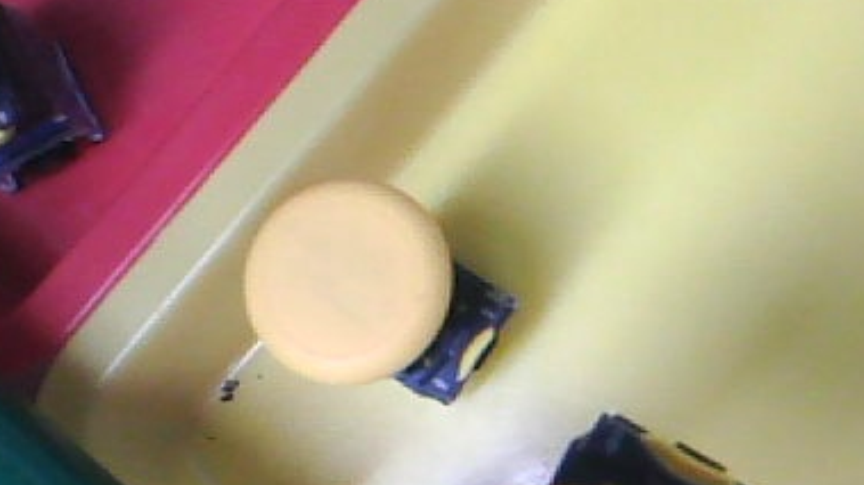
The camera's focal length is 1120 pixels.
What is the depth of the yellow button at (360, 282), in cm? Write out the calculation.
True size: about 3.8 cm
Edges: (245, 282), (450, 282)
Size in pixels = 450 - 245 = 205 px
Depth = focal length * true size / size in pixels = 1120 * 3.8 / 205 = 20.8 cm
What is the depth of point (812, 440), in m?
0.263
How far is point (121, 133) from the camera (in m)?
0.293
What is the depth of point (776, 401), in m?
0.265
